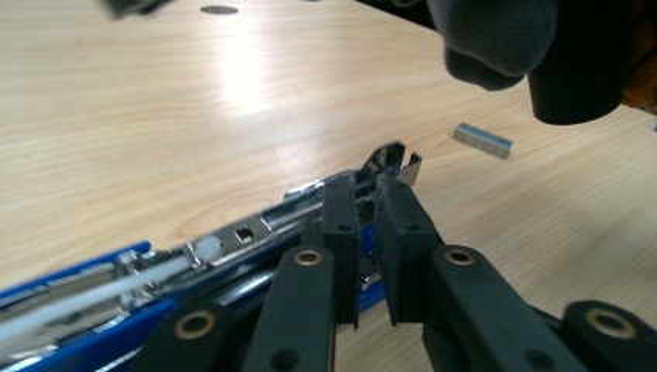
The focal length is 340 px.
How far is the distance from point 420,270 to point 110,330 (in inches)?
2.87

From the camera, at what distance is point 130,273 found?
0.089 metres

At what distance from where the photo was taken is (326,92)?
0.269 metres

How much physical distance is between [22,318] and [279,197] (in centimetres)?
10.6

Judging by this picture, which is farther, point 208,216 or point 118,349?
point 208,216

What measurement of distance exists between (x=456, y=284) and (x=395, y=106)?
0.215 metres

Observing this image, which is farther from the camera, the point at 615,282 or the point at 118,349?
the point at 615,282

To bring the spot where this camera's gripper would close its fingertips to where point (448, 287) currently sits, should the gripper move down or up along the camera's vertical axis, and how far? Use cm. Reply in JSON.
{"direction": "down", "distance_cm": 1.7}

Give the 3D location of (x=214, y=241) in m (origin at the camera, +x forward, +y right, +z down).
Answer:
(0.093, -0.032, 0.015)

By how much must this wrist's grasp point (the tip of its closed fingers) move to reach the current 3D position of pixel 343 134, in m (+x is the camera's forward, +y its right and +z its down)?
(0.109, 0.000, -0.036)

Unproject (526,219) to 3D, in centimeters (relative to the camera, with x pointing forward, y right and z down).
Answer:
(16.9, 10.0, 1.7)

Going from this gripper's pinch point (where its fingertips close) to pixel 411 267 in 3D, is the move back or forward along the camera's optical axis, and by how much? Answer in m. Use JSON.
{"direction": "back", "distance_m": 0.037}

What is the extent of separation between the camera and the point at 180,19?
1.295 feet

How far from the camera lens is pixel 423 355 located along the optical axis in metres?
0.111

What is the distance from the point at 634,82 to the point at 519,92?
238mm

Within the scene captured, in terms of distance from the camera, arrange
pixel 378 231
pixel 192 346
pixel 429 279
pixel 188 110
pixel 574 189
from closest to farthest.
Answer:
pixel 192 346
pixel 429 279
pixel 378 231
pixel 574 189
pixel 188 110

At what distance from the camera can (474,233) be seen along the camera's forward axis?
0.159m

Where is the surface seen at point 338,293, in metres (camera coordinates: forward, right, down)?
(0.075, 0.002, 0.024)

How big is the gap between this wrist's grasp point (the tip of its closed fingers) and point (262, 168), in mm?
87

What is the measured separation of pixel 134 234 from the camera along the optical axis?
140 mm

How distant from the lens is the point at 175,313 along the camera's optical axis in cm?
5.8

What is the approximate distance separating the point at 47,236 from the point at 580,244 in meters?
0.235

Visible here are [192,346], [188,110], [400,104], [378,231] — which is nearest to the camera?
[192,346]

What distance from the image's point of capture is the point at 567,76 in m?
0.095

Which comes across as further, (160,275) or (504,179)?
(504,179)

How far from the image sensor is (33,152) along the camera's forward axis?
176mm

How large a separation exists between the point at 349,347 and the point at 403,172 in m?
0.063
